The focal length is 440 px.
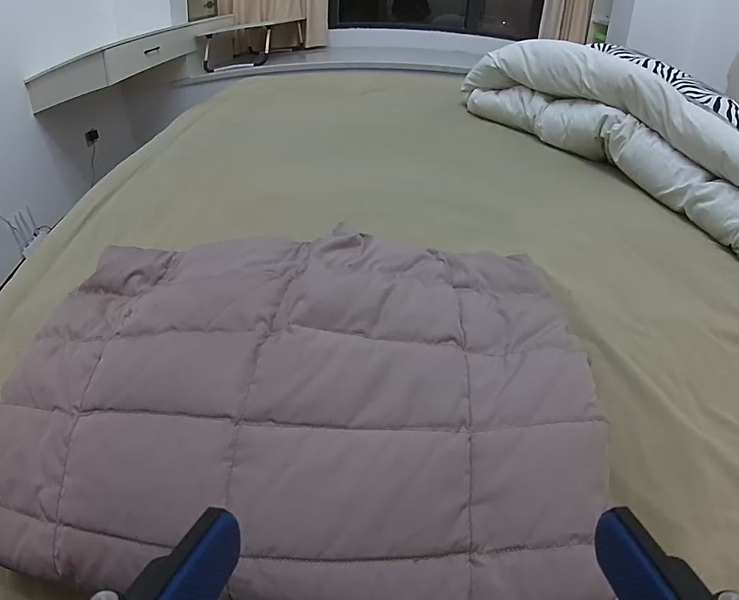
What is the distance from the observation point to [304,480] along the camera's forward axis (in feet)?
0.792

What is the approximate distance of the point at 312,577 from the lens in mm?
204

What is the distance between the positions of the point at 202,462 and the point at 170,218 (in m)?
0.496

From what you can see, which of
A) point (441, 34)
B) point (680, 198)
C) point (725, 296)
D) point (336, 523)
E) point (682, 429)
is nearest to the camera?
point (336, 523)

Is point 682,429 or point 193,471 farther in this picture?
point 682,429

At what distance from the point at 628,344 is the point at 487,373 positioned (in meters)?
0.201

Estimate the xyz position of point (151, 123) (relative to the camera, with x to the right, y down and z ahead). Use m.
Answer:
(-1.342, -1.138, 2.280)

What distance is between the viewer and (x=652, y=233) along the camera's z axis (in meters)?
0.629

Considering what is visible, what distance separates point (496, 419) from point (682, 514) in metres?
0.177

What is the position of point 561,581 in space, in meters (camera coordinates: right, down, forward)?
(0.113, 0.164, 0.198)

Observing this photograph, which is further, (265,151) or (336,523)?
(265,151)

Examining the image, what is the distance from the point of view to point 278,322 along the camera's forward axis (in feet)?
1.076

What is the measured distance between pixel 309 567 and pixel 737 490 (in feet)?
1.171

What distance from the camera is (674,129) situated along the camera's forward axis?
69.4 centimetres

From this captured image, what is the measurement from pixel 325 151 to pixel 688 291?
0.686m

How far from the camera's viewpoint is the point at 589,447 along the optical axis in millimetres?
254

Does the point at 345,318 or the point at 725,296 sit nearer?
the point at 345,318

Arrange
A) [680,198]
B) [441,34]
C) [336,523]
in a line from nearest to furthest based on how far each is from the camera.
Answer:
[336,523], [680,198], [441,34]

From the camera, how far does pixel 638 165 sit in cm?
78.4

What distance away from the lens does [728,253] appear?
24.49 inches

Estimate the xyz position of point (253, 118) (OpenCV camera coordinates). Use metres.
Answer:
(-0.311, -0.491, 1.058)

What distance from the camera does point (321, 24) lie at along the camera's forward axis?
2582mm

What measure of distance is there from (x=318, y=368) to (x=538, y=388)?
15.8 centimetres
